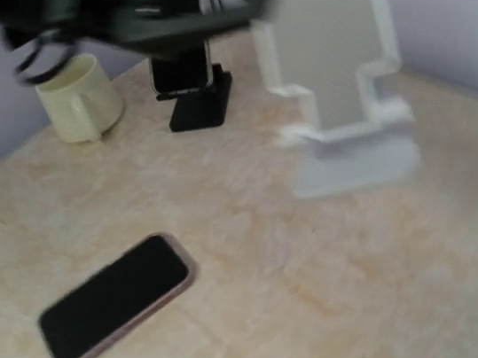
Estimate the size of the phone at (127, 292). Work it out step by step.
Real span ≈ 15.5 cm
Edges: (48, 349), (184, 251)
Span in the image = √((184 − 48)² + (349 − 251)²) = 168 px
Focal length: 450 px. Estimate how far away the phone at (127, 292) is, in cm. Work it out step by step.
Distance = focal length × real span / span in the image = 450 × 15.5 / 168 = 41.5 cm
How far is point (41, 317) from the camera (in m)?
0.39
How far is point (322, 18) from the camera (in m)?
0.23
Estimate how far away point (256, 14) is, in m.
0.23
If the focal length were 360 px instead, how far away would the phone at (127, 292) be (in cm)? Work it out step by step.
Distance = focal length × real span / span in the image = 360 × 15.5 / 168 = 33.2 cm
